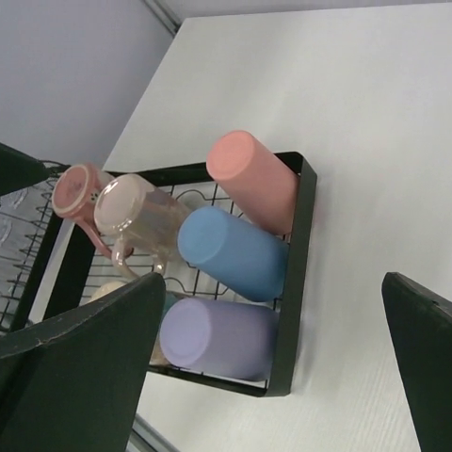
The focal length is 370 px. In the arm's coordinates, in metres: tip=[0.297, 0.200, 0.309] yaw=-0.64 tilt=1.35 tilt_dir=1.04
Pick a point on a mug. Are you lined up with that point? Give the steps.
Mug: pixel (136, 214)
Spot straight below the gripper: (394, 358)
Offset right in the image ~ -0.259 m
Offset up in the image ~ 0.162 m
Image right, in the arm's axes = (cos(yaw), sin(yaw)) = (cos(-0.64), sin(-0.64)) = (0.802, -0.597)
Image up, in the arm's axes = (-sin(yaw), cos(yaw)) = (0.597, 0.802)
Move = offset right * image right + offset up * image up = -0.259 * (0.802, -0.597) + 0.162 * (0.597, 0.802) = (-0.111, 0.285) m
New position = tip + move = (0.297, 0.200) + (-0.111, 0.285) = (0.186, 0.485) m
Length of the move = sqrt((-0.111)**2 + 0.285**2) = 0.306 m
Lined up (within 0.02 m)? 0.306 >= 0.02, so no
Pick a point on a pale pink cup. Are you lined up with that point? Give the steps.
Pale pink cup: pixel (250, 174)
Spot straight below the gripper: (394, 358)
Offset right in the image ~ -0.098 m
Offset up in the image ~ 0.168 m
Image right, in the arm's axes = (cos(yaw), sin(yaw)) = (cos(-0.64), sin(-0.64)) = (0.802, -0.597)
Image up, in the arm's axes = (-sin(yaw), cos(yaw)) = (0.597, 0.802)
Move = offset right * image right + offset up * image up = -0.098 * (0.802, -0.597) + 0.168 * (0.597, 0.802) = (0.022, 0.193) m
New position = tip + move = (0.297, 0.200) + (0.022, 0.193) = (0.319, 0.393) m
Length of the move = sqrt(0.022**2 + 0.193**2) = 0.194 m
Lined up (within 0.02 m)? 0.194 >= 0.02, so no
